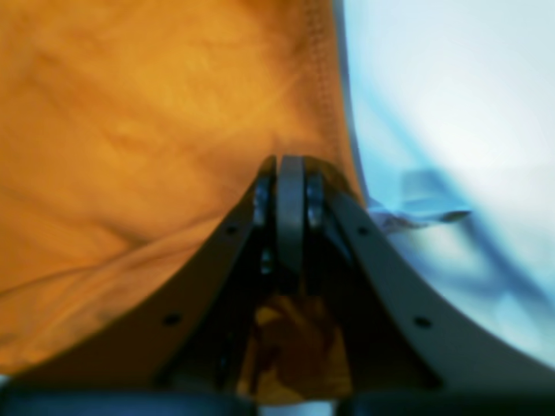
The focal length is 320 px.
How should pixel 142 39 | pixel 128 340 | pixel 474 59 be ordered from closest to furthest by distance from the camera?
pixel 128 340
pixel 474 59
pixel 142 39

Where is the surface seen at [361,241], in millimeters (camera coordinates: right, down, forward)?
(21, 8, 78)

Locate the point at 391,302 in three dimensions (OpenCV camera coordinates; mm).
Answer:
(22, 18, 60)

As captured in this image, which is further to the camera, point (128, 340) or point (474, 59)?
point (474, 59)

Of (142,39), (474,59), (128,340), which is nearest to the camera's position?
(128,340)

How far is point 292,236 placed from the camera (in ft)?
0.30

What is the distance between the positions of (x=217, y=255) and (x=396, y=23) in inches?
3.38

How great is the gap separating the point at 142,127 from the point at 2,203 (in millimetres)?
84

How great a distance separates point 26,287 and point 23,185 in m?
0.06

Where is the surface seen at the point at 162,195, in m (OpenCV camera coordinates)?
(-0.052, -0.006, 0.149)

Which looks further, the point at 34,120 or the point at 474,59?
the point at 34,120

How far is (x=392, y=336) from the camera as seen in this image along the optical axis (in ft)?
0.19

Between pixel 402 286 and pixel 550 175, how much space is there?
6.6 centimetres

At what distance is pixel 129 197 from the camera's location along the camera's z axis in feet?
0.50

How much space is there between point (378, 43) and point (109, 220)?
0.446 ft

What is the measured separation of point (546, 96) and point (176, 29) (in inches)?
5.14

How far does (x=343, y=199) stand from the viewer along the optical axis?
0.10m

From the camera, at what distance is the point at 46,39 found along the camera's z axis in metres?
0.14

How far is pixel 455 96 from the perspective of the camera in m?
0.09

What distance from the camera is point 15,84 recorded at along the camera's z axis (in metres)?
0.15

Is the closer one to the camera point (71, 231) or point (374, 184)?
point (374, 184)

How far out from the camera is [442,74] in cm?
9.3

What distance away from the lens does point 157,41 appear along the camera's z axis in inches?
5.21
